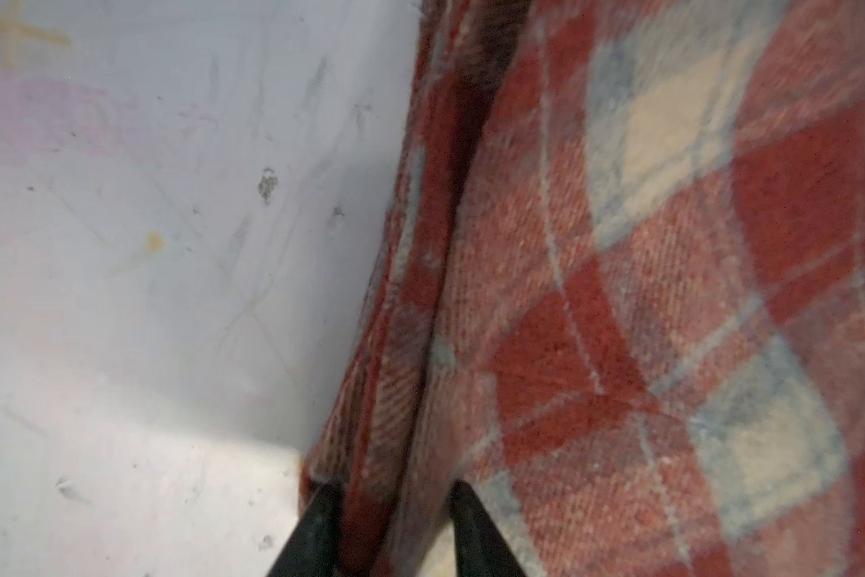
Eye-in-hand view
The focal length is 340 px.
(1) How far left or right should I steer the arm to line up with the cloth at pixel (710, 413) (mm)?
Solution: Right 98 mm
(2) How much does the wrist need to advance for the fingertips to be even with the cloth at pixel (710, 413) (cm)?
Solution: 1.6 cm
